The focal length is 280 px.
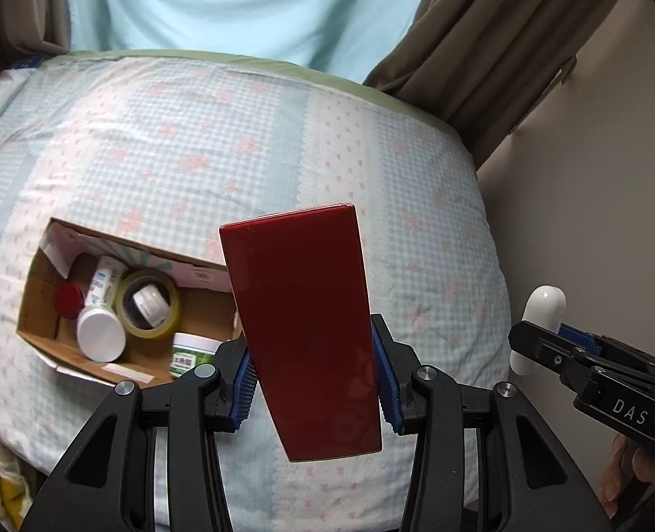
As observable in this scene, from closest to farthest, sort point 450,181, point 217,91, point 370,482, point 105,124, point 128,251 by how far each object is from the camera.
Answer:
point 128,251 < point 370,482 < point 105,124 < point 217,91 < point 450,181

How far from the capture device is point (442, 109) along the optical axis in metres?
0.767

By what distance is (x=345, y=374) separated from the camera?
0.088 m

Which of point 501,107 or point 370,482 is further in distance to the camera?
point 501,107

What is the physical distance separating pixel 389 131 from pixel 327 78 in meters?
0.235

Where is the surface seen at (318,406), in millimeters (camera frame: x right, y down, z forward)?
(-3, 49, 88)

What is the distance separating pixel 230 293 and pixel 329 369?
1.120 feet

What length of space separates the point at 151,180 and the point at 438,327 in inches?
23.37

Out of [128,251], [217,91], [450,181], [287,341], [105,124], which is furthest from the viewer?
[450,181]

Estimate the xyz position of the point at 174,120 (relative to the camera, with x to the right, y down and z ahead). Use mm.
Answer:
(-317, -300, 456)

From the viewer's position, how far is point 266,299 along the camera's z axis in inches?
3.21

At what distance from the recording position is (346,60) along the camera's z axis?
2.625ft

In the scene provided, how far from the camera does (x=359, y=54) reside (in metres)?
0.771

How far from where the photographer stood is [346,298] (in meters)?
0.085

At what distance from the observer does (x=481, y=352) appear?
1.642ft

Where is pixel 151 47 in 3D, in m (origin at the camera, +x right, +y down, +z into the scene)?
(-0.654, -0.807, 0.635)

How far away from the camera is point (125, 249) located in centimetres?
29.5

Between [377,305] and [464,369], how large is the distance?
0.757 feet

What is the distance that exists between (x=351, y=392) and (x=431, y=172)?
659 mm

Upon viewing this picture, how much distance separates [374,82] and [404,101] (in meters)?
0.117

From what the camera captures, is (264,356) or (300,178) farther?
(300,178)

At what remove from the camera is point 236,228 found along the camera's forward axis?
0.078 m

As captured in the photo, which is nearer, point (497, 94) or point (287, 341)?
point (287, 341)
